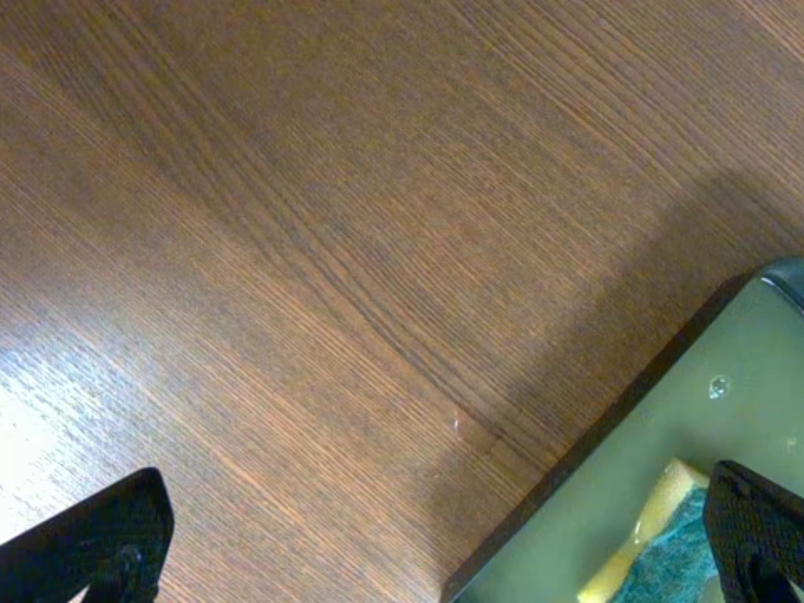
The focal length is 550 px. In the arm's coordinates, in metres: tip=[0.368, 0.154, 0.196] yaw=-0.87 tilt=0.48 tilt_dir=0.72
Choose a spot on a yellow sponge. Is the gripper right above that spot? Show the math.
Yellow sponge: pixel (680, 478)
Spot straight below the gripper: (443, 371)
Error right in the picture ≈ 0.129 m
Error up in the picture ≈ -0.055 m
Picture right, in the arm's axes = (cos(yaw), sin(yaw)) = (cos(-0.87), sin(-0.87)) = (0.645, -0.764)
Picture up, in the arm's axes = (-sin(yaw), cos(yaw)) = (0.764, 0.645)
Move = error right × picture right + error up × picture up = 0.129 × (0.645, -0.764) + (-0.055) × (0.764, 0.645) = (0.041, -0.134) m
Goal = tip + move = (0.368, 0.154) + (0.041, -0.134) = (0.409, 0.020) m
Length of the move = √(0.041² + (-0.134)²) = 0.140 m
Lined up (within 0.02 m)? 0.140 ≥ 0.02, so no
